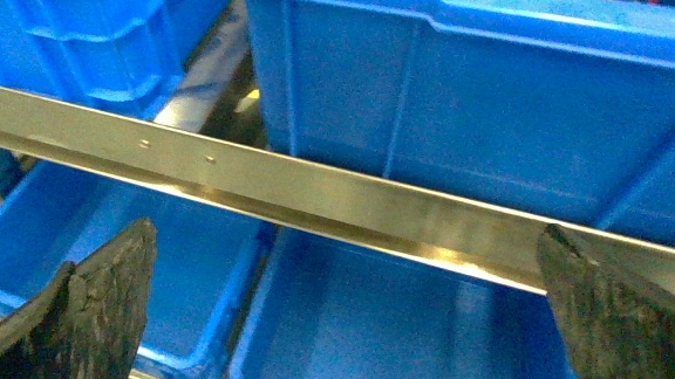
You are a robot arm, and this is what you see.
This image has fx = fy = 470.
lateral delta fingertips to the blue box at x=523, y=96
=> 10.3 cm to the right
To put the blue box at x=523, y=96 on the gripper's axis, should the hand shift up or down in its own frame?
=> down
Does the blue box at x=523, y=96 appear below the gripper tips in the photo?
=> no
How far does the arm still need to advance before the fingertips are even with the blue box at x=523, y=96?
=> 13.2 cm
